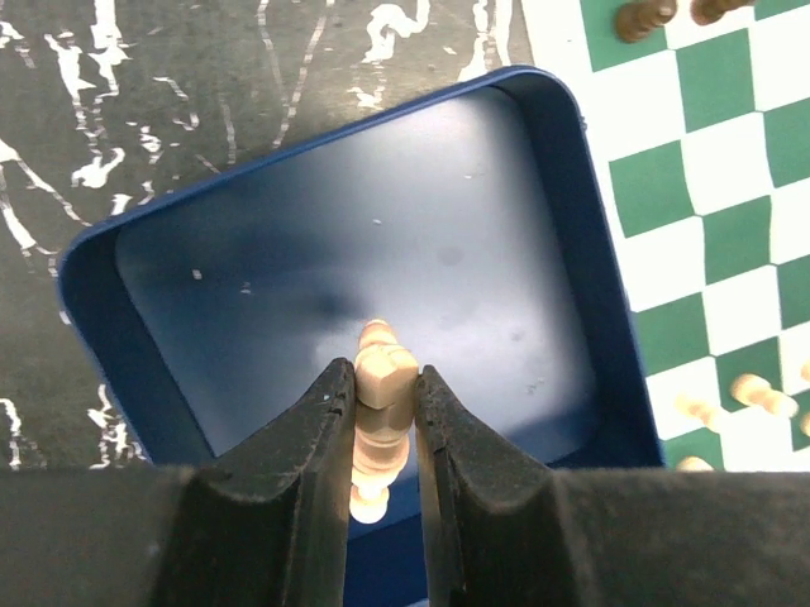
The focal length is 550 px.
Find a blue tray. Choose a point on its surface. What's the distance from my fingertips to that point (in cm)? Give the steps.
Where the fingertips would meet: at (383, 374), depth ≈ 14.9 cm
Blue tray: at (423, 221), depth ≈ 23.7 cm
Ahead = object depth − fingertip depth = 23.7 − 14.9 = 8.8 cm
Right of the fingertips ≈ 1.6 cm
Down from the fingertips ≈ -5.5 cm
Distance = √(ahead² + right² + down²) = √(8.8² + 1.6² + (-5.5)²) = 10.5 cm
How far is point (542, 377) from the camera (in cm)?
26.3
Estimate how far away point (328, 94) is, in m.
0.220
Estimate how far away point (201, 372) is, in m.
0.243
